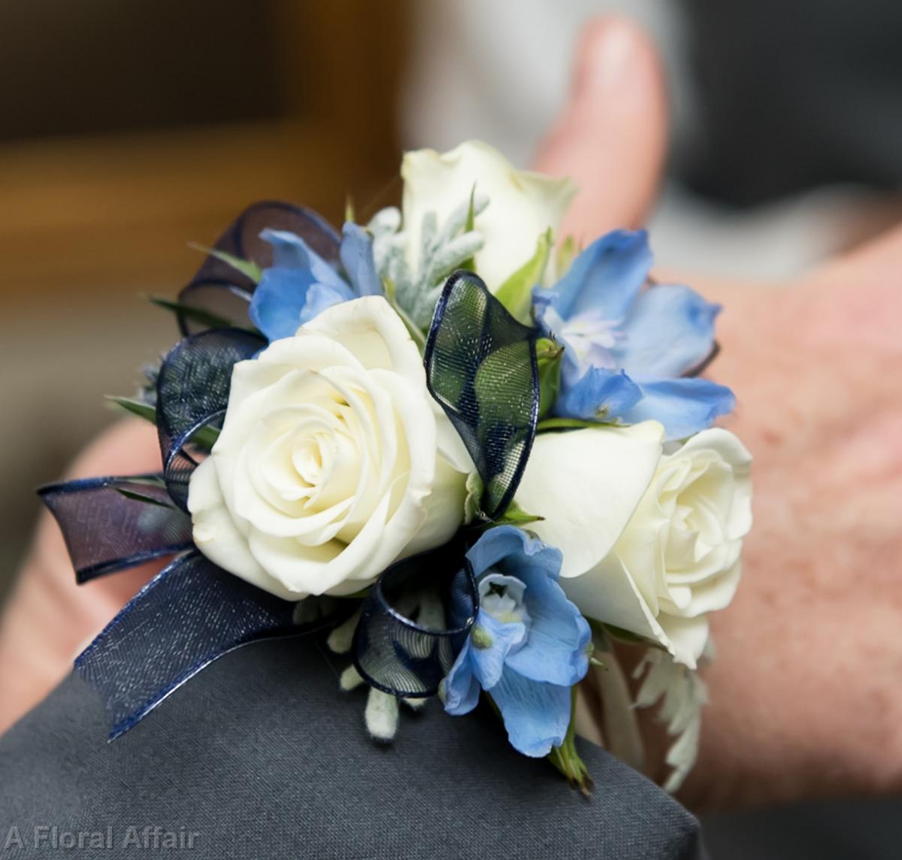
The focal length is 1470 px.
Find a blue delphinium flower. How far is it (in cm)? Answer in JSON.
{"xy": [522, 640], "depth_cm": 20.5}
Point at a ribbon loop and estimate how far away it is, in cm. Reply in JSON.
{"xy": [484, 383], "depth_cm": 20.7}
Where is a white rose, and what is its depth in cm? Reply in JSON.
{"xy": [329, 458], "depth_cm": 19.7}
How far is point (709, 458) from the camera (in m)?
0.214
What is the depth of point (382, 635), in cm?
20.7
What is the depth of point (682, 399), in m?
0.224
